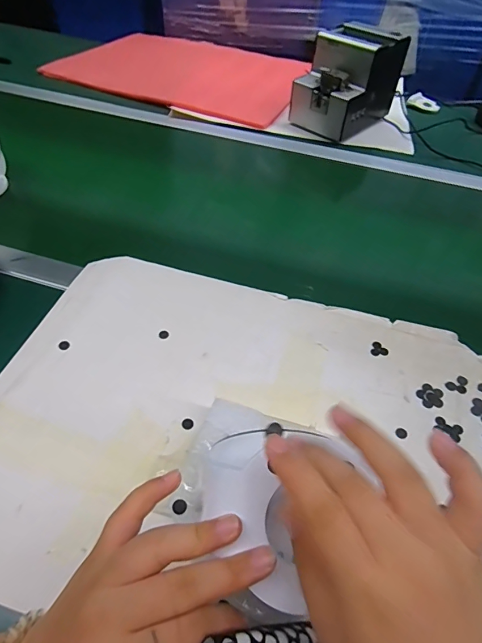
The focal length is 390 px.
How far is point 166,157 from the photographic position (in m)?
1.05

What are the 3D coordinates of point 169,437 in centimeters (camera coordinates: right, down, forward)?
(-6.4, 10.4, 35.3)

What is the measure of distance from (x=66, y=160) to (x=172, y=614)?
3.129 feet

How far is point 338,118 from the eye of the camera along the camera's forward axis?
0.72m

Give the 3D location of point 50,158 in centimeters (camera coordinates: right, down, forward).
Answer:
(-42.3, -36.1, 87.3)

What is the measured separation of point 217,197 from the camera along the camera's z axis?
1.17 meters

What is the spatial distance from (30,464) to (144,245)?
91.8 centimetres

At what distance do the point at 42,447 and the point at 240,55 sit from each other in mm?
1024

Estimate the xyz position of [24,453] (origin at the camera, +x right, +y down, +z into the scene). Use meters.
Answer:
(-0.186, 0.113, 0.337)

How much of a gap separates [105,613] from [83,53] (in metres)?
1.15

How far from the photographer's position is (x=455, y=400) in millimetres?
396

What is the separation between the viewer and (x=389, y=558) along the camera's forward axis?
0.15 metres

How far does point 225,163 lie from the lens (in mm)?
1122

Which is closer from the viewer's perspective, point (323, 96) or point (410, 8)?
point (323, 96)

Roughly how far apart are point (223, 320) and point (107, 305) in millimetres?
132

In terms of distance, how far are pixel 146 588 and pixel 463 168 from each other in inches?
31.90

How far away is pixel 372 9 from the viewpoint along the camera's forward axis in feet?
3.04

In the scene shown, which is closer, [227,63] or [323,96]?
[323,96]

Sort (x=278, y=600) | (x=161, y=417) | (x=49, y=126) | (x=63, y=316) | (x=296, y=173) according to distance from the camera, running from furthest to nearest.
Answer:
(x=296, y=173) > (x=49, y=126) > (x=63, y=316) > (x=161, y=417) > (x=278, y=600)

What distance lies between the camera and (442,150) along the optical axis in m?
0.75

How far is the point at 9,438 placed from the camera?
34.3cm

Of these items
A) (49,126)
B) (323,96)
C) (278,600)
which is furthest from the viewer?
(49,126)

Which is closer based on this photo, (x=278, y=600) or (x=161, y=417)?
(x=278, y=600)
